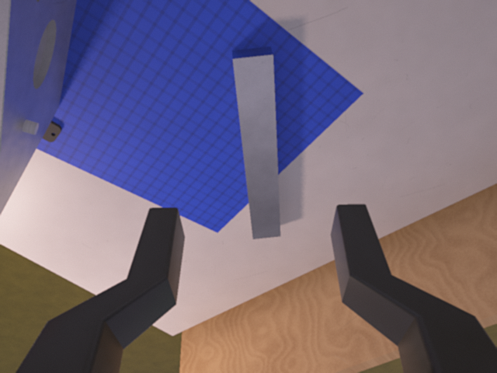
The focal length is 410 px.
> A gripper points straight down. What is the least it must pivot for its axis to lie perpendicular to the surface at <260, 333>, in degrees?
about 90 degrees
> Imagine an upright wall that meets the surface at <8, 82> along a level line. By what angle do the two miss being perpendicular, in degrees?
about 88 degrees
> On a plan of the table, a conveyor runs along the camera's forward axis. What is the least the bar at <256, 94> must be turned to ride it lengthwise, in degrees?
about 0 degrees
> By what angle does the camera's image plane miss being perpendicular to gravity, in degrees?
about 42 degrees
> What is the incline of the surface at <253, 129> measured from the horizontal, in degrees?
about 0 degrees
